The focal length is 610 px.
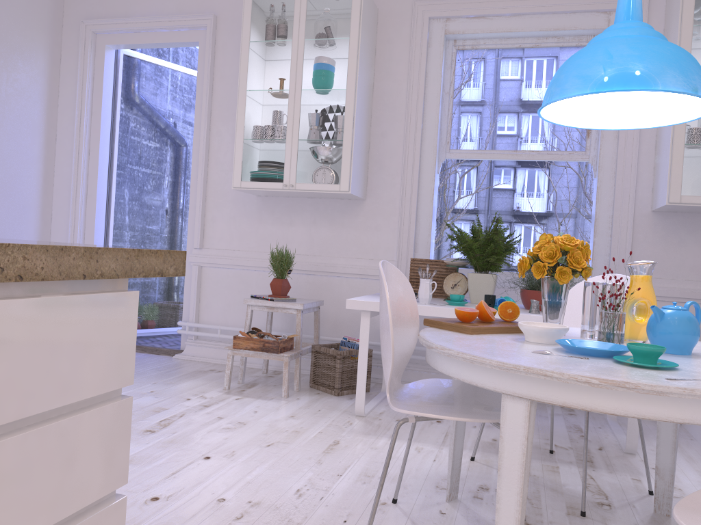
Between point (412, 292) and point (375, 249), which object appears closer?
point (412, 292)

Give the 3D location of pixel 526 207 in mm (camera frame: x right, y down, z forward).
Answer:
(2063, -645, 7105)

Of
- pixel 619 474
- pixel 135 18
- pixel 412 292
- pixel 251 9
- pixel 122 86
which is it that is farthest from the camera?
pixel 122 86

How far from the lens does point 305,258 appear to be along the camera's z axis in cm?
429

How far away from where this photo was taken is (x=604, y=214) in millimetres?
3800

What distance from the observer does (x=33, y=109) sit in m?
4.64

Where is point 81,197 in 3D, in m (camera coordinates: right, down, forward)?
(-2.13, -0.52, 4.80)

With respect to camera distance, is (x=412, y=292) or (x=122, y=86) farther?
(x=122, y=86)

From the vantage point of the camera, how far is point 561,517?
2.08 meters

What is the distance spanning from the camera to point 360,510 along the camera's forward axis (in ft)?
6.67

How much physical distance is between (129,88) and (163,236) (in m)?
1.28

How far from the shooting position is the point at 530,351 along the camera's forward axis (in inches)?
63.3

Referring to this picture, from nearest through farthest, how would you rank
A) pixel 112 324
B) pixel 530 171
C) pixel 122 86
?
pixel 112 324 → pixel 122 86 → pixel 530 171

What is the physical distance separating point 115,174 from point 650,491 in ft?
14.4

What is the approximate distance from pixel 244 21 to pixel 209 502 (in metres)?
3.11

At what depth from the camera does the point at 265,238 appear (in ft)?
14.4

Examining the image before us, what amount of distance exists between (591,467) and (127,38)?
173 inches

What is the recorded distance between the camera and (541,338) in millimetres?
1774

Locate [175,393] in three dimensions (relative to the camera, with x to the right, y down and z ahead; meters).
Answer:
(-0.99, 0.75, 3.45)

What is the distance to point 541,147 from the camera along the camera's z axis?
4.01 metres

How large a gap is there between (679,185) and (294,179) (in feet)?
7.33

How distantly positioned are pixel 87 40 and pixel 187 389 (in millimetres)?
2991
